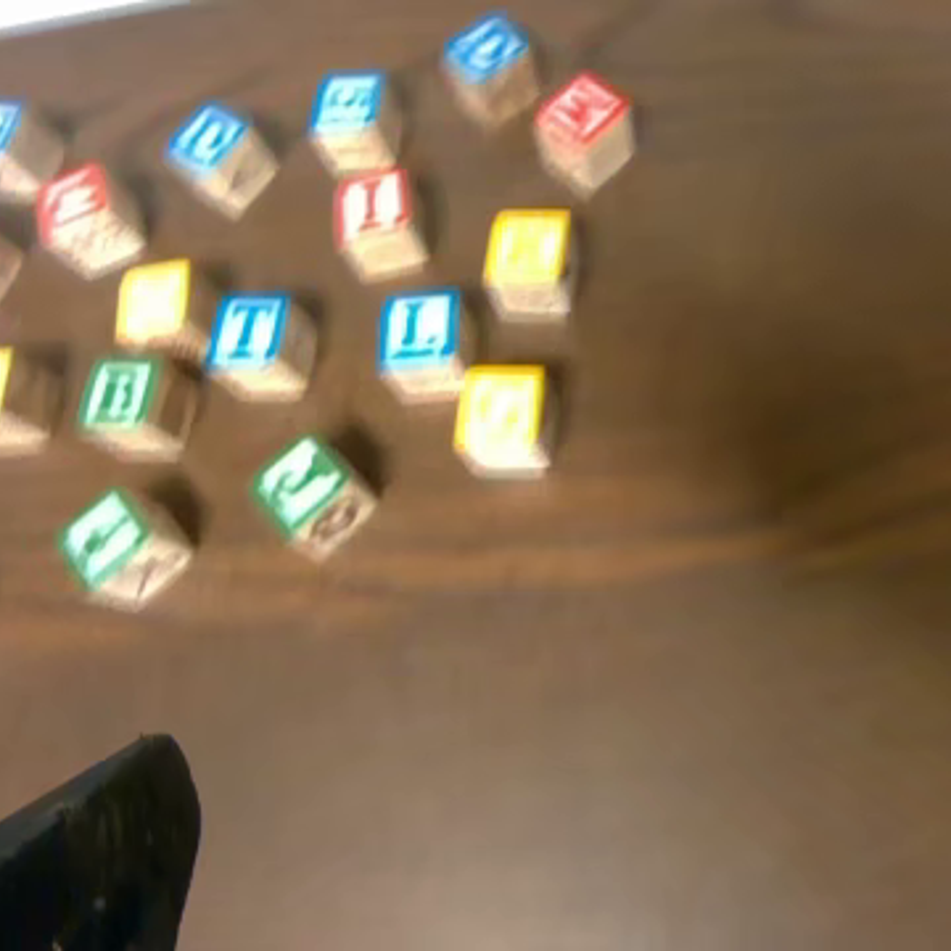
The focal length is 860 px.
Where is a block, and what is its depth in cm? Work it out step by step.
Position in the image: (315, 500)
Opposite edges: (280, 456), (348, 540)
Size in the image = √((348 - 280)² + (540 - 456)²) = 108 px
Real size ≈ 4.2 cm
Depth = focal length · real size / size in the image = 860 · 4.2 / 108 = 33.4 cm
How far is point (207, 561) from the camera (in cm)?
34.5
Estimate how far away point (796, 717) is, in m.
0.296
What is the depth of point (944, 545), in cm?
30.9
